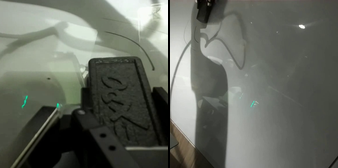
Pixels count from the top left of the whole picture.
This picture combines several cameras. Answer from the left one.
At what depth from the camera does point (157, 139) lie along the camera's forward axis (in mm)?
136

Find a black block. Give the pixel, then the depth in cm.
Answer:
(119,91), 16.5 cm

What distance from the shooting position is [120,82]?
0.561 ft

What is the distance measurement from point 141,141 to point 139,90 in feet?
0.14

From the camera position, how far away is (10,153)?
9.0cm

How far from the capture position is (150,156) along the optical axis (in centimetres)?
9.2

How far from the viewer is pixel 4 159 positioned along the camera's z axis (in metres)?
0.09

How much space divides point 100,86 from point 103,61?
0.03m

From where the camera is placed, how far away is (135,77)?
0.17 metres

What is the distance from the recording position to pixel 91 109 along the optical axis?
0.430ft

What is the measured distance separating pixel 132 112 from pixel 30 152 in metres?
0.08

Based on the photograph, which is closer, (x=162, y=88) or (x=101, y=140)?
(x=101, y=140)

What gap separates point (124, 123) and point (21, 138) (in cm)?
7.3

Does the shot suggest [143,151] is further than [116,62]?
No

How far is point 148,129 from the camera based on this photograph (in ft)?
0.46

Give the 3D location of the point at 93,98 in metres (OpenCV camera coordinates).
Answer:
(0.007, 0.011, 0.157)

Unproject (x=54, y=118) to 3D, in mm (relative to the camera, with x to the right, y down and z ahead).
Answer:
(-16, 19, 116)
